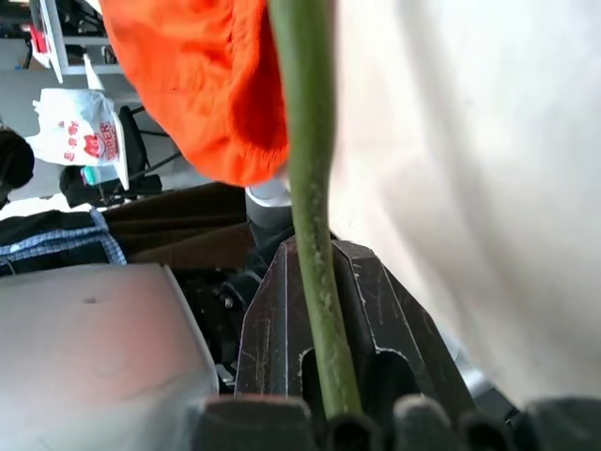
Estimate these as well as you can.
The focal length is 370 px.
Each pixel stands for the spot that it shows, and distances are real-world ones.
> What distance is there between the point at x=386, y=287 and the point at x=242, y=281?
276 mm.
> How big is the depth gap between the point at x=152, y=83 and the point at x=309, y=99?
157 mm.
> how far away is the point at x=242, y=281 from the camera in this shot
333 mm.
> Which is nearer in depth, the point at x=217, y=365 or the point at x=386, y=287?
The point at x=386, y=287.
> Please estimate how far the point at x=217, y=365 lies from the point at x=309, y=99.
254 mm.
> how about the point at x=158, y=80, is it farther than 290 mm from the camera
No.
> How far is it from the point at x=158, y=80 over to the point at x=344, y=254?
196 mm.
